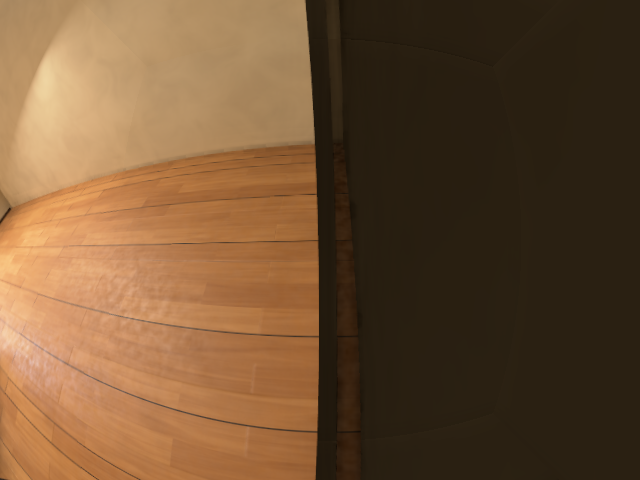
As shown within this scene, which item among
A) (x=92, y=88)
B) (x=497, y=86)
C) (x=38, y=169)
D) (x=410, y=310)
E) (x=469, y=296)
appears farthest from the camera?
(x=38, y=169)

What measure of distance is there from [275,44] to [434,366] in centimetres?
182.2

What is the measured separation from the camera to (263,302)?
1030mm

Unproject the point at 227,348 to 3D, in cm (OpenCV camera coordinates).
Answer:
(-36.2, 42.4, 89.7)

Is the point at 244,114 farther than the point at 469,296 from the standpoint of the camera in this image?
Yes

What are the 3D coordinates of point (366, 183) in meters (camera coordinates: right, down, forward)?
(0.114, -0.138, 0.610)

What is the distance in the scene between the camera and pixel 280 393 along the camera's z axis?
0.78m

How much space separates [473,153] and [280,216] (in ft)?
4.22

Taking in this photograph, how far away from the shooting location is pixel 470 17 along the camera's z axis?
8.4 cm

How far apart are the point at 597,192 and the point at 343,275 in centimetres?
106.9

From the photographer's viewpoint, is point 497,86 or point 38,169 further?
point 38,169

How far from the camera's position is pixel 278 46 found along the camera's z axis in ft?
4.34

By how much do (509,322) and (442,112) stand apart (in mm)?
141

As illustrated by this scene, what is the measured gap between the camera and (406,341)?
0.861 feet

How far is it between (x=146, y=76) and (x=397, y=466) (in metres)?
2.40

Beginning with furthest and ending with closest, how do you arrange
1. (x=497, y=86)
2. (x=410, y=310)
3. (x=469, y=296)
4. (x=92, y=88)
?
(x=92, y=88) → (x=410, y=310) → (x=469, y=296) → (x=497, y=86)

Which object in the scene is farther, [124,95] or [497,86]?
[124,95]

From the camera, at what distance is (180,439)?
0.64m

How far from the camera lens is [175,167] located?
1.88 m

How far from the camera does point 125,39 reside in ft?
3.58

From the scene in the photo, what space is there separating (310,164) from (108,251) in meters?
1.51

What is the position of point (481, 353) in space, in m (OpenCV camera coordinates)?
(0.087, 0.061, 0.110)

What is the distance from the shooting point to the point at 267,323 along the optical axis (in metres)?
0.97
